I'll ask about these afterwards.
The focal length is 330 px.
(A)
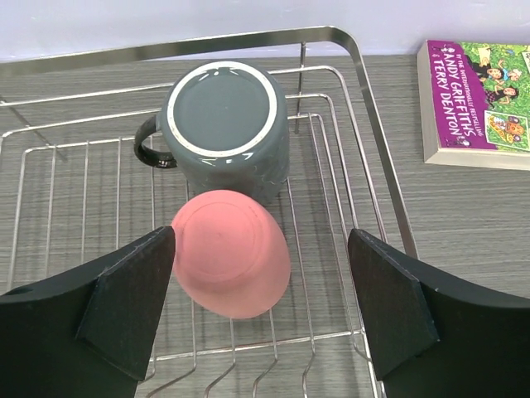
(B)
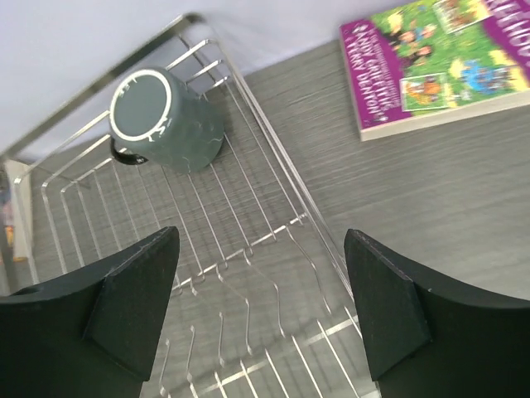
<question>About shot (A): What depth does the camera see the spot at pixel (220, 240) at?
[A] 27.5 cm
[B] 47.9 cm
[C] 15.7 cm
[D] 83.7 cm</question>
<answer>C</answer>
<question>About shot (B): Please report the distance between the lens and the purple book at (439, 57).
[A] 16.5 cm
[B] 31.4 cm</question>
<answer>B</answer>
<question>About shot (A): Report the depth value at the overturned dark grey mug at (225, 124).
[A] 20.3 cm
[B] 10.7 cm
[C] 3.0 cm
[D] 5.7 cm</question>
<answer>A</answer>
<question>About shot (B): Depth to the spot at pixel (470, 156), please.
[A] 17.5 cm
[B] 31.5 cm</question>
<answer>B</answer>
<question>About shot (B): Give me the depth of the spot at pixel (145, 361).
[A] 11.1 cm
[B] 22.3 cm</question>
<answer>A</answer>
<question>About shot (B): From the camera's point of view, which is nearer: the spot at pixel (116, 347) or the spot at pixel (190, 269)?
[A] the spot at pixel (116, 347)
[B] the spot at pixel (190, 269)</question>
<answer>A</answer>
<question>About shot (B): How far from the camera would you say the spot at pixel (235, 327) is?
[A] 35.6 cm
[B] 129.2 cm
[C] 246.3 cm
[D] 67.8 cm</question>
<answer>A</answer>
